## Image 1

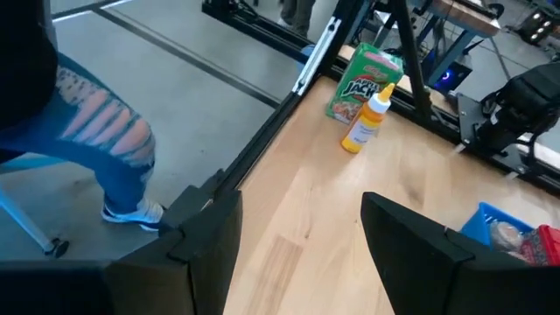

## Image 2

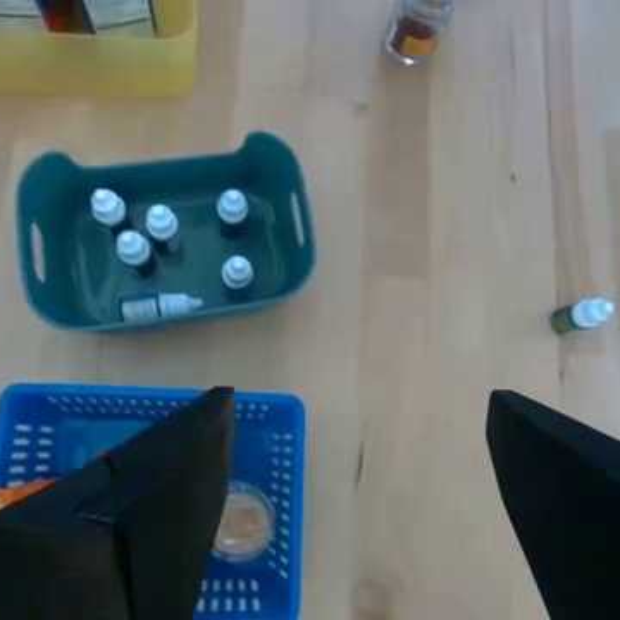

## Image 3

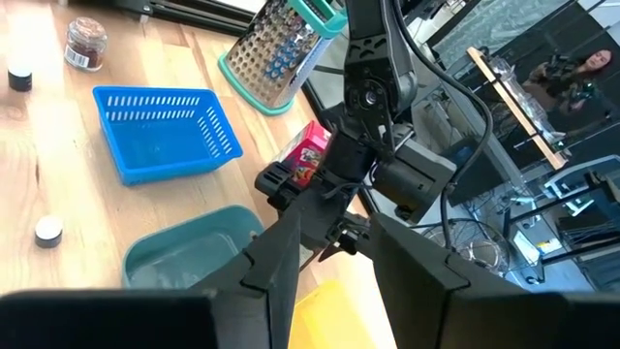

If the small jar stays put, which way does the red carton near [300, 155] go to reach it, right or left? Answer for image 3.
Left
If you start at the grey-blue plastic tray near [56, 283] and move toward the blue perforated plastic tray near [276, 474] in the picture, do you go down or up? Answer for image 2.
Down
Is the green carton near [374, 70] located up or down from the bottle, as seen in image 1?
Up
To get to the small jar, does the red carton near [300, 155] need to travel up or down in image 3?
Up
